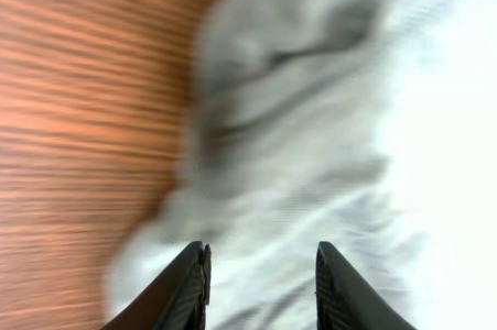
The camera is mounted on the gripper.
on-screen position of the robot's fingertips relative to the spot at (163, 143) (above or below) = Below.
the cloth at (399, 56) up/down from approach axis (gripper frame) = Up: 3.9 centimetres.
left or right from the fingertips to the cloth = Right.
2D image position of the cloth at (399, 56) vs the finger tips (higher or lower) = Higher.
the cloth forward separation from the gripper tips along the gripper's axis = 6.4 centimetres.
